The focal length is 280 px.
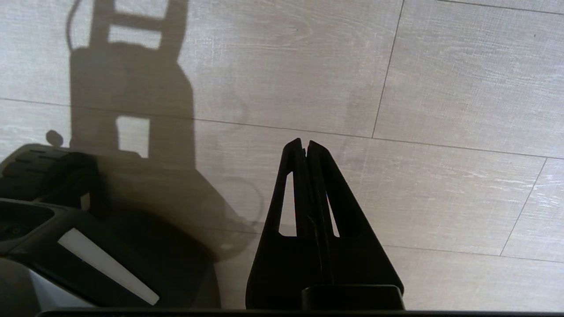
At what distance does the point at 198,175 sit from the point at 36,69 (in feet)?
0.91

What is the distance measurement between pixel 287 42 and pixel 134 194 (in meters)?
0.35

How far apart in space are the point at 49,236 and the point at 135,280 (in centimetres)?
9.2

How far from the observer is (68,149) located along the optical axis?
452 mm

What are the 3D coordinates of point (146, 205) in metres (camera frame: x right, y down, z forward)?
(-0.236, 0.082, 0.488)

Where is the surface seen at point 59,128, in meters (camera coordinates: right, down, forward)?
(-0.349, -0.046, 0.440)

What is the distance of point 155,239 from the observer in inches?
18.05

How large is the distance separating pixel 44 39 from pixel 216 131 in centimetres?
26.5

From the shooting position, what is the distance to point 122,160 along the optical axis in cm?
45.9

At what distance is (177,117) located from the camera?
432 mm

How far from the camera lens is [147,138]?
445 millimetres

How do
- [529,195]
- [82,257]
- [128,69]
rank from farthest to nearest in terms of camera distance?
[529,195]
[128,69]
[82,257]

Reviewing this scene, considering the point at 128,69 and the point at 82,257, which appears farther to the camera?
the point at 128,69

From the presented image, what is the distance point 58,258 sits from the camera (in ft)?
0.81

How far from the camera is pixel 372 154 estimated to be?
44.9 centimetres

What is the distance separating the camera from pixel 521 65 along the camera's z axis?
0.40 metres

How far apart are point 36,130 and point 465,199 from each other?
708 mm

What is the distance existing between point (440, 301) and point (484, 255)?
12.9cm

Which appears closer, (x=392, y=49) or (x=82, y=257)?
(x=82, y=257)

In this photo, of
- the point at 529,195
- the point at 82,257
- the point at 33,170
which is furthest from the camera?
the point at 529,195

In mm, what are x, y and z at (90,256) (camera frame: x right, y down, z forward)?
(-185, 96, 271)

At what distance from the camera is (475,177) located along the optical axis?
46.2cm

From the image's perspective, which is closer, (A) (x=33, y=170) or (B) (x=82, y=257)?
(B) (x=82, y=257)
